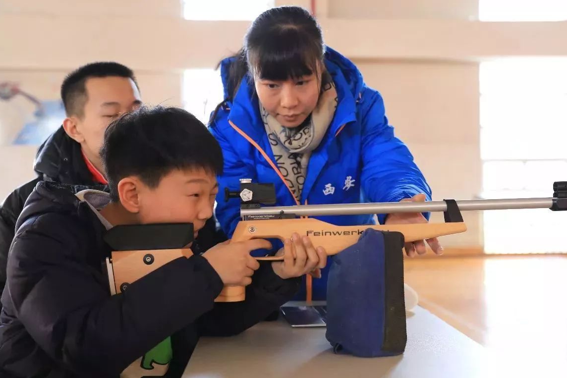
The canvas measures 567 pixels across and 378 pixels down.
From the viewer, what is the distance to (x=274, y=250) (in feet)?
5.41

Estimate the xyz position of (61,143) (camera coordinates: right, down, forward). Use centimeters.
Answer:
(-71, -14, 185)

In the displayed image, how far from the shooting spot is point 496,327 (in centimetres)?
369

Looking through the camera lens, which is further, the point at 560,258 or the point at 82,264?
the point at 560,258

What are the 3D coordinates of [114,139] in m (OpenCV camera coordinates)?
(-0.39, -0.12, 1.34)

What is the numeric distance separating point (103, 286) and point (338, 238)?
0.49 metres

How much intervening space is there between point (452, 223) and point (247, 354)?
1.72 feet

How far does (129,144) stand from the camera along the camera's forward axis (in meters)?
1.31

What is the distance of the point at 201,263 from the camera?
1.14m

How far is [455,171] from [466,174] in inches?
6.2

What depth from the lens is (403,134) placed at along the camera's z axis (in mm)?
7374

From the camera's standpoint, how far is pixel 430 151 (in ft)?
24.3

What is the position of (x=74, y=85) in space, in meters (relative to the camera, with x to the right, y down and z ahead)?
(-0.76, -0.38, 2.10)

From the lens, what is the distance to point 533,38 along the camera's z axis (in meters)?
7.25

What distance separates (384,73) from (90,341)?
6726 mm

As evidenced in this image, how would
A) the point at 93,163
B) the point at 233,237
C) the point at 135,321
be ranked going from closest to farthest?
the point at 135,321
the point at 233,237
the point at 93,163

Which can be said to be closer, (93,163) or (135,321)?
(135,321)

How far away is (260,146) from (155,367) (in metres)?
0.80

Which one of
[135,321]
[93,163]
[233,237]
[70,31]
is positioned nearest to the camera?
[135,321]

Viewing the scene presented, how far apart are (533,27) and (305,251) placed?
712cm

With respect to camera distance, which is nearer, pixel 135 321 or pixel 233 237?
pixel 135 321

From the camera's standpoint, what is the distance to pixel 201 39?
689 cm

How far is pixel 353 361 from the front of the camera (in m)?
1.10
